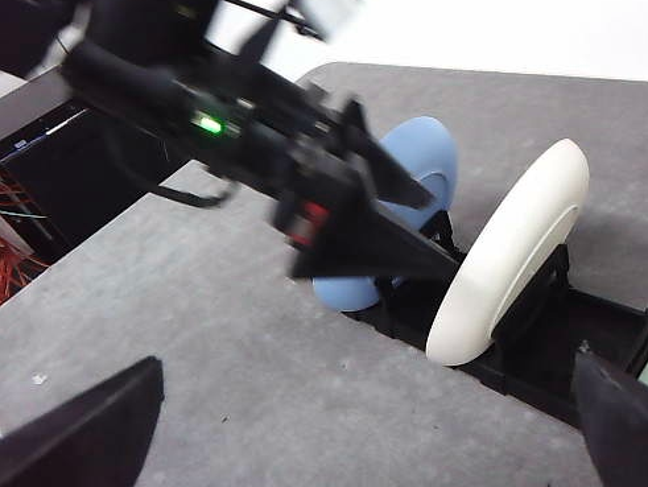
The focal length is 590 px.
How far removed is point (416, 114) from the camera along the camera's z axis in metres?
0.876

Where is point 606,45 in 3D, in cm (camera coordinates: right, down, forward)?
(36.1, -25.4, 73.9)

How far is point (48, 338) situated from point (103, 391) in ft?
2.447

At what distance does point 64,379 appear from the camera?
27.96 inches

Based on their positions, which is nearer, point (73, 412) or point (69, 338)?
point (73, 412)

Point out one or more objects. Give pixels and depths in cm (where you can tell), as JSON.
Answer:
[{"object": "white plate", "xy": [510, 255], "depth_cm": 36.7}, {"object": "black rack", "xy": [557, 339], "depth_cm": 49.5}, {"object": "grey table", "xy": [240, 380], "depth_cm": 60.7}, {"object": "blue plate", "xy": [416, 161]}]

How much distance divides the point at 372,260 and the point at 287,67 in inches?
38.98

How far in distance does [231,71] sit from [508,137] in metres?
0.515

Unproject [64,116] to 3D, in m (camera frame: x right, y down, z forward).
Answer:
(-0.698, -0.342, 1.669)

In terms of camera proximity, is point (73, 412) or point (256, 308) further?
point (256, 308)

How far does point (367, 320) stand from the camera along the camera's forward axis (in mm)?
594

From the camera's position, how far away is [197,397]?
61.1 centimetres

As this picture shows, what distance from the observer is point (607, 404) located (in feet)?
0.337

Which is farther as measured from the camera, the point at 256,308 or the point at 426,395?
the point at 256,308

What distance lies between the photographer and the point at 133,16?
295 mm

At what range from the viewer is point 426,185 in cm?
51.3

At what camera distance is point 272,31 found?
0.319 m

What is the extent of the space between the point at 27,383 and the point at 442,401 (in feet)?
1.644
